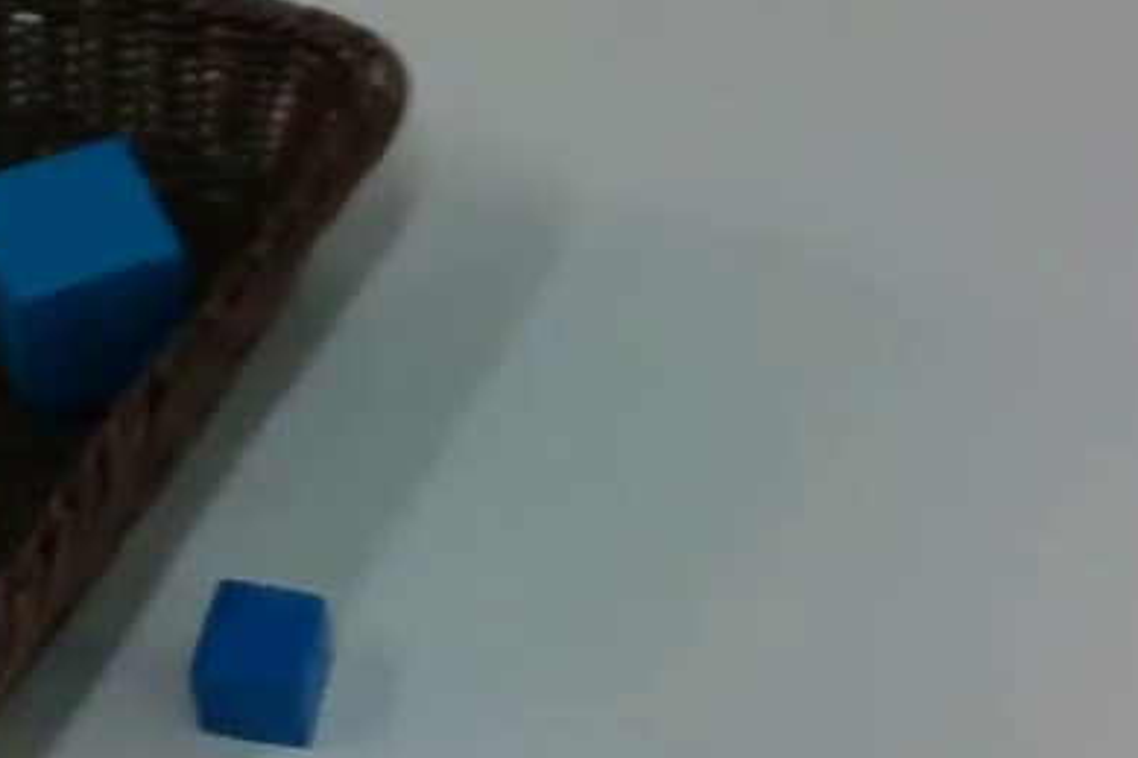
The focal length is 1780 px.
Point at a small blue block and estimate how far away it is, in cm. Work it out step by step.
Location: (261, 657)
Edge pixels: (246, 739), (276, 590)
Apparent size = sqrt((276 - 246)^2 + (739 - 590)^2) = 152 px
True size: about 3.9 cm
Distance from the camera = focal length * true size / apparent size = 1780 * 3.9 / 152 = 45.7 cm
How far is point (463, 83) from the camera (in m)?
0.63
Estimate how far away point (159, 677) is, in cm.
47.3
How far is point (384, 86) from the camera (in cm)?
52.4
